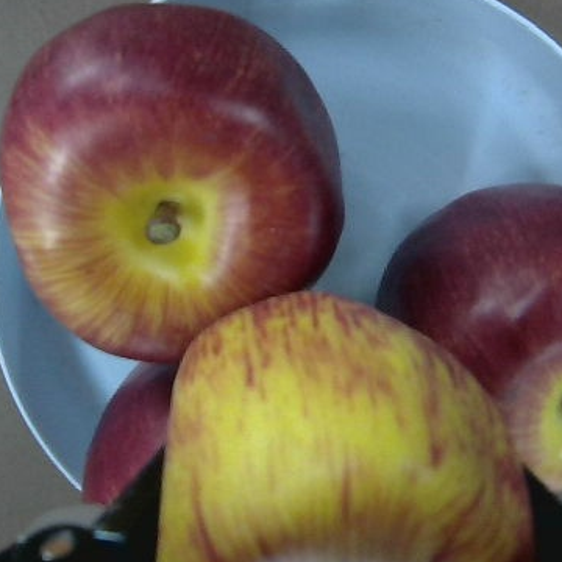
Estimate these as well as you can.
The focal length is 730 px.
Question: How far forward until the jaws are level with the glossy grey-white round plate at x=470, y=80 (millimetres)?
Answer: 42 millimetres

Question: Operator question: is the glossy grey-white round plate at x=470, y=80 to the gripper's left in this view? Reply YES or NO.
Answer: NO

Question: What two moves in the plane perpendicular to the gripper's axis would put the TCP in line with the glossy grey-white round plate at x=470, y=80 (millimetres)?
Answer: 41 millimetres right and 84 millimetres up

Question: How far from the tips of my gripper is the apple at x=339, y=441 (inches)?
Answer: 2.5 inches

